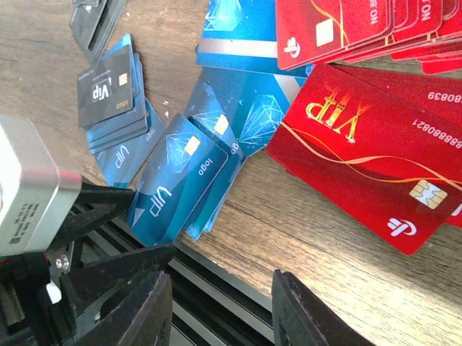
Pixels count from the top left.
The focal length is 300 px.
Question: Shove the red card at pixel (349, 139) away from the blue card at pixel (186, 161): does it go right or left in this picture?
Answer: right

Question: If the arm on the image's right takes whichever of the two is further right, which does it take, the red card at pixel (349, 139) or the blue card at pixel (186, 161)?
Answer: the red card

